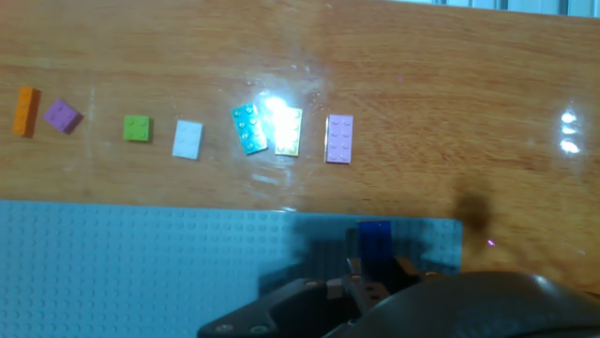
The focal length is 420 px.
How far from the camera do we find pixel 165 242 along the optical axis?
0.947 ft

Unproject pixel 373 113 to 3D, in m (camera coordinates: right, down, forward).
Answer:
(0.048, -0.040, 0.298)

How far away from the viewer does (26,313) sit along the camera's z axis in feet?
0.92

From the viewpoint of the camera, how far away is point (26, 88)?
10.92 inches

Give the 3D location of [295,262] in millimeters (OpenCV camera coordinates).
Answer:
(-7, 63, 293)

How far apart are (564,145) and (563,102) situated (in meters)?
0.03

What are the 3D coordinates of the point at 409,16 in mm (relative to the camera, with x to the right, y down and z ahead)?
(73, -108, 300)

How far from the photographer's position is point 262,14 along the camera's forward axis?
29.5 cm

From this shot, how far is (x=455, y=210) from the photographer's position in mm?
301

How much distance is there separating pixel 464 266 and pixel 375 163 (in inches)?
3.80

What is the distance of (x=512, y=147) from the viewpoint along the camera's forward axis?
30.3 cm

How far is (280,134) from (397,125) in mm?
83

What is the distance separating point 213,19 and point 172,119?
7.5cm

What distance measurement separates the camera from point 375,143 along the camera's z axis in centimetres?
29.8

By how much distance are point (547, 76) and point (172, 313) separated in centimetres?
31.1

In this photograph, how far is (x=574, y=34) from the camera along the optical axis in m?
0.31

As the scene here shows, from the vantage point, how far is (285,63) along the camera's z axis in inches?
11.62

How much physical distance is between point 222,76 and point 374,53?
4.22 inches
